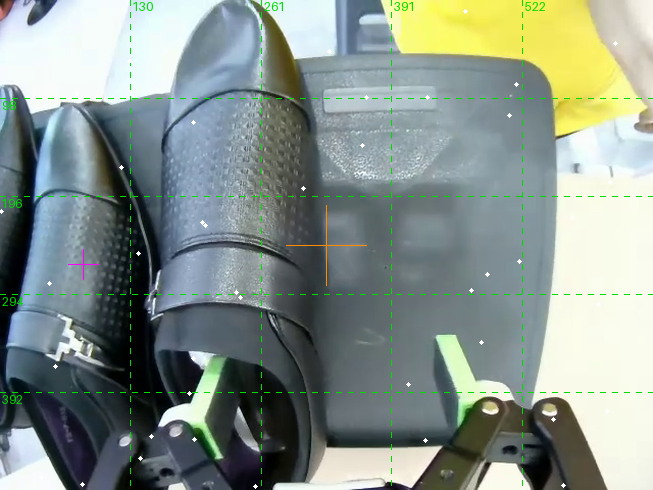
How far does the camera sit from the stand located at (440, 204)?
about 0.204m
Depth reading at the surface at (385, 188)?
about 0.206m
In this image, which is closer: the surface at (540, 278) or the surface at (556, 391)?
the surface at (540, 278)
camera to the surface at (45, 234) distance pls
about 0.179m
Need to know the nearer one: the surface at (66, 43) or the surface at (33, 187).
the surface at (33, 187)
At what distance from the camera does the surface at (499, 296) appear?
about 0.211m
